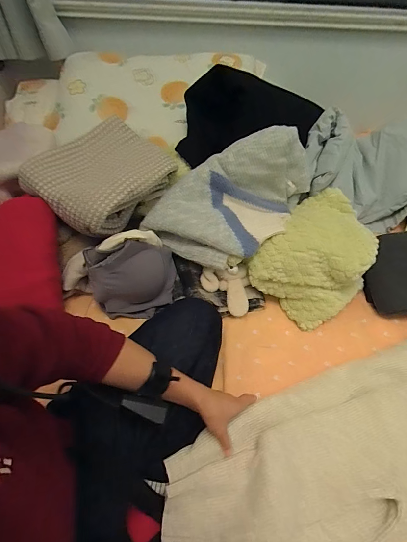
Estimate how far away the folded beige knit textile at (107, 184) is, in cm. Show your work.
Endpoints: (33, 157), (125, 228)
Physical span ≈ 28.3 cm
Span in pixels = √((125 - 33)² + (228 - 157)²) = 116 px
Focal length ≈ 290 px
Distance from the camera = focal length × physical span / span in pixels = 290 × 28.3 / 116 = 70.8 cm
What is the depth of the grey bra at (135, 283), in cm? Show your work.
Endpoints: (87, 274), (176, 274)
Physical span ≈ 20.9 cm
Span in pixels = 176 - 87 = 89 px
Distance from the camera = focal length × physical span / span in pixels = 290 × 20.9 / 89 = 68.1 cm
